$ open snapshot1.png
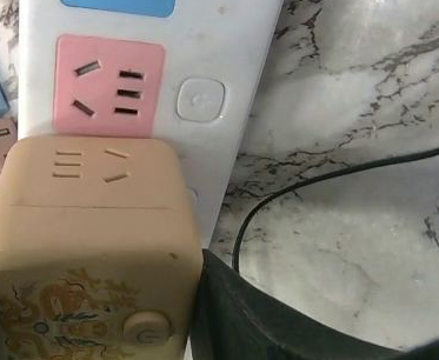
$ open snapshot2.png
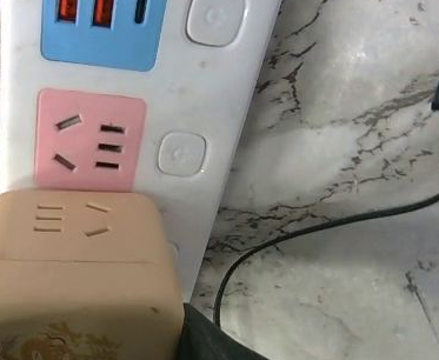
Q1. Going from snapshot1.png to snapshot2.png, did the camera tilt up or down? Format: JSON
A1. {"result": "up"}

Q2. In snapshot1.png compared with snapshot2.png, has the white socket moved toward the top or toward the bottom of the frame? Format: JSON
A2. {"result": "toward the top"}

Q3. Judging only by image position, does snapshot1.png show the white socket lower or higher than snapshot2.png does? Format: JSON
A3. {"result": "higher"}

